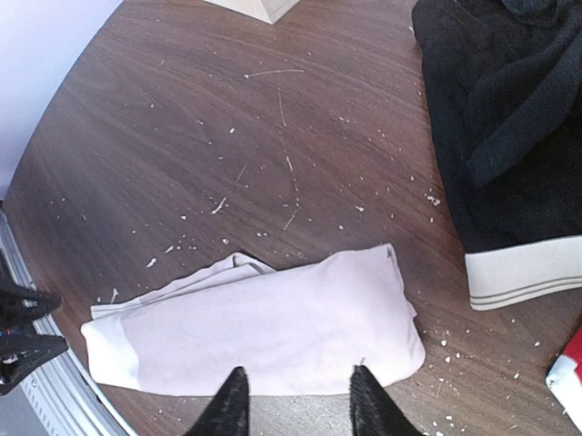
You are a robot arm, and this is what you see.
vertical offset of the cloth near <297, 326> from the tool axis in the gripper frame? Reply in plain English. The up/down offset of the cloth near <297, 326> from the tool axis, in the gripper's own frame, is 0.059 metres down.
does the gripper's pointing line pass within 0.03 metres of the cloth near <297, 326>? nope
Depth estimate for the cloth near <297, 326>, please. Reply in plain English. The cloth near <297, 326> appears at a camera distance of 0.197 metres.
